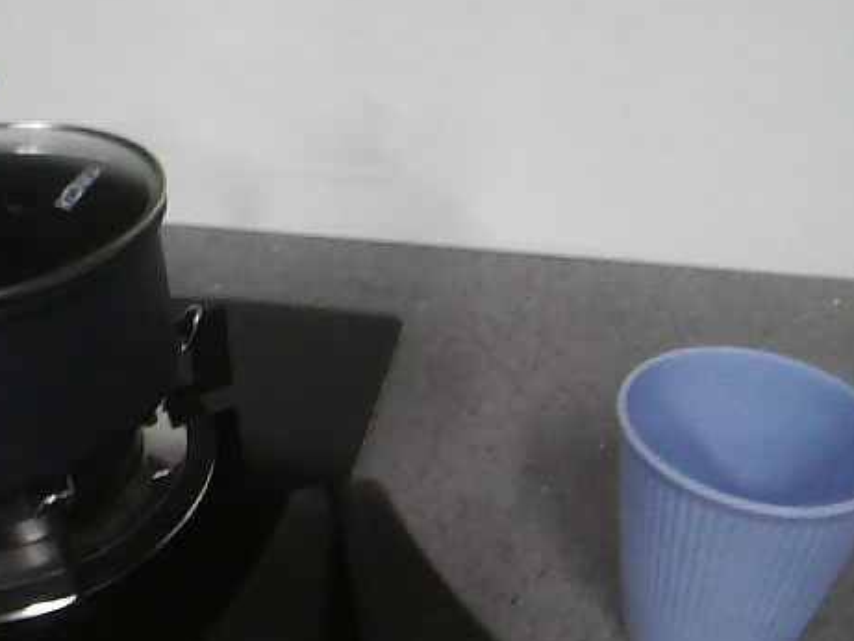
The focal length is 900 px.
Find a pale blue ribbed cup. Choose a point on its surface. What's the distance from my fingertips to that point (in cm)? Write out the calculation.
Where the fingertips would meet: pixel (346, 552), depth ~ 11.7 cm
Pale blue ribbed cup: pixel (760, 464), depth ~ 32.9 cm
Ahead = object depth - fingertip depth = 32.9 - 11.7 = 21.2 cm
Right of the fingertips ~ 15.0 cm
Down from the fingertips ~ 2.5 cm
Distance = sqrt(ahead**2 + right**2 + down**2) = sqrt(21.2**2 + 15.0**2 + 2.5**2) = 26.1 cm
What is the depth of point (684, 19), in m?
0.494
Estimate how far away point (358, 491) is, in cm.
11.1
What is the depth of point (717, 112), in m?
0.517
